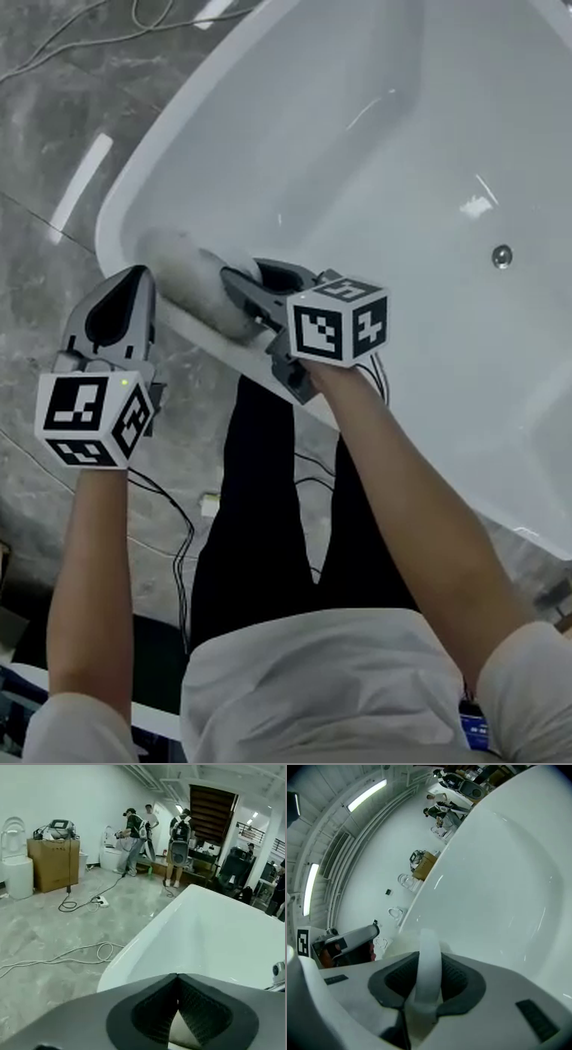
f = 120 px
Would you say the tub located at (224, 935) or the point at (66, 976) is farther from the camera? Answer in JSON.
Answer:
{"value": "point at (66, 976)"}
how far between the point at (147, 862) and the tub located at (224, 935)
Report lengths in meters. Answer in JSON.
Answer:
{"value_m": 3.07}
How far back from the lens is the point at (156, 877) in meters? Answer in JSON.
Answer:
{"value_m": 2.94}
In terms of distance from the camera, does the point at (209, 861) exceed the point at (147, 862)? Answer in JSON.
Answer:
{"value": false}
What is the distance between the point at (209, 861) and the point at (132, 875), measured point to point in meters? Answer in JSON.
Answer:
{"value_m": 1.64}
Give me the depth of the point at (160, 805). Report lengths in meters. Answer in JSON.
Answer:
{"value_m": 3.87}
Say how far the point at (180, 879) is from the point at (160, 805). Report lengths in meters. Answer in JSON.
Answer:
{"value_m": 3.24}
